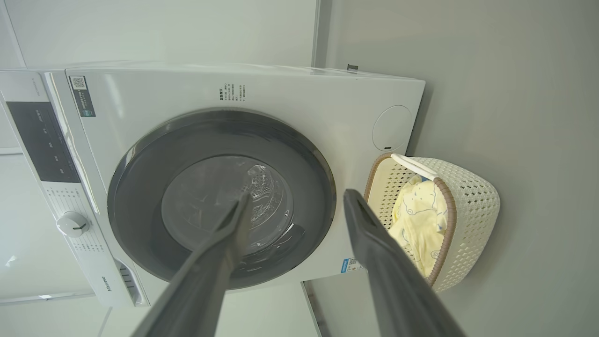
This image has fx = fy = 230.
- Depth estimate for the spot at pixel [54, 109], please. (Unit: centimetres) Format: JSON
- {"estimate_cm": 35.5}
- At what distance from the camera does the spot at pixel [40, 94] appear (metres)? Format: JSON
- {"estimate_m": 0.341}
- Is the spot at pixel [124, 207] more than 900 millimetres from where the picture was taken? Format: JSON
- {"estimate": false}
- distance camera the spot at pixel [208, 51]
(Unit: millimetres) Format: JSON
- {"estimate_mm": 931}
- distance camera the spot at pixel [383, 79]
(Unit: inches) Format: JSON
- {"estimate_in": 19.2}
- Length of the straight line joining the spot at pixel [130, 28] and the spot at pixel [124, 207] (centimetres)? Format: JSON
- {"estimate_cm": 75.8}
